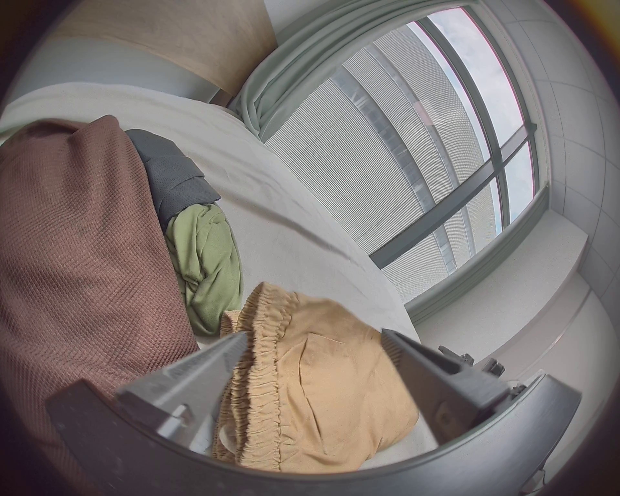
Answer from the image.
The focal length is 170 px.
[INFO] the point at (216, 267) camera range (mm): 140
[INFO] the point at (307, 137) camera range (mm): 932
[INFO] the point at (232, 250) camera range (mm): 176
